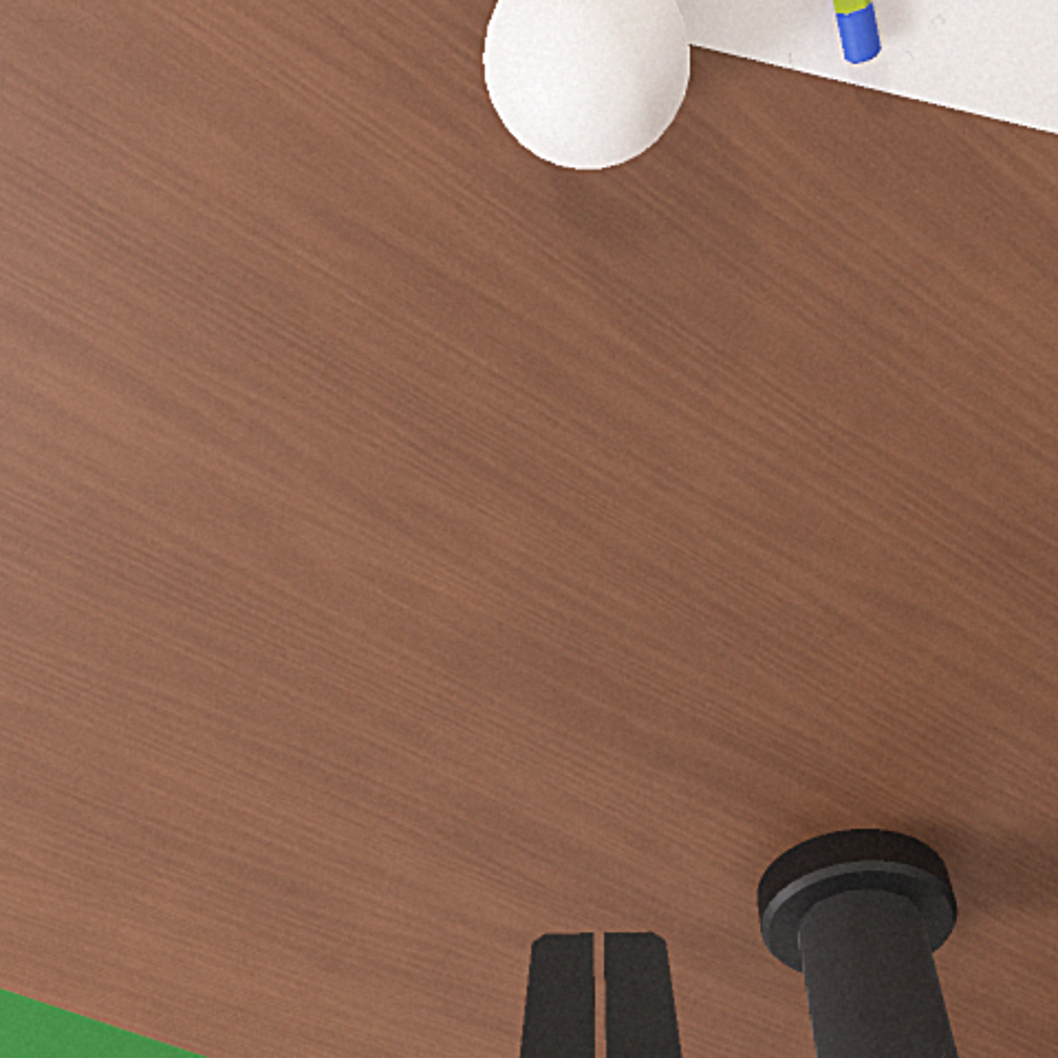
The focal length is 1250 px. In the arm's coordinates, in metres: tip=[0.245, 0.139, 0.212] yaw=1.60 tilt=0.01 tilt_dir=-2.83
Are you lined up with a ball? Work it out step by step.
Ball: at (587, 76)
Going straight down, the gripper lands at: (589, 120)
Offset right in the image ≈ -0.001 m
Offset up in the image ≈ 0.011 m
Image right, in the arm's axes = (cos(yaw), sin(yaw)) = (cos(1.60), sin(1.60)) = (-0.029, 1.000)
Image up, in the arm's axes = (-sin(yaw), cos(yaw)) = (-1.000, -0.029)
Move = offset right × image right + offset up × image up = -0.001 × (-0.029, 1.000) + 0.011 × (-1.000, -0.029) = (-0.011, -0.001) m
Goal = tip + move = (0.245, 0.139) + (-0.011, -0.001) = (0.234, 0.138) m
Length of the move = √((-0.011)² + (-0.001)²) = 0.011 m
Lined up (within 0.02 m)? 0.011 < 0.02, so yes
